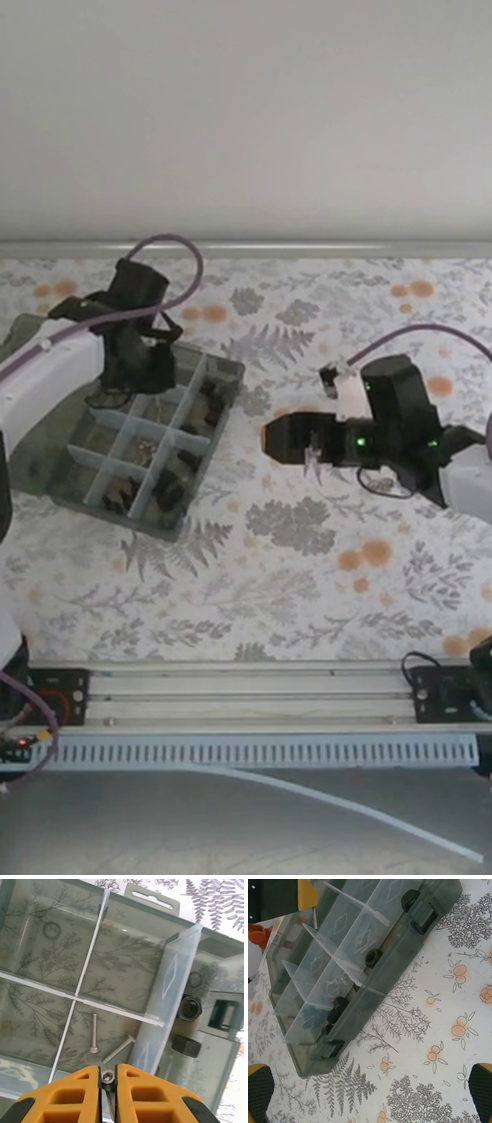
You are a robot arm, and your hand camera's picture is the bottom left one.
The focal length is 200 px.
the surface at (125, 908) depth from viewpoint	5.8 inches
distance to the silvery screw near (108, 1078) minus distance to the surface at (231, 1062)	-3.0 inches
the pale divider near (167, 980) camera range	6.5 inches
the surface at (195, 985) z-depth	8.0 inches
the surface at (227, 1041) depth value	6.5 inches
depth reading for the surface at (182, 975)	5.6 inches
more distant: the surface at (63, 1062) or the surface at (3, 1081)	The surface at (63, 1062)
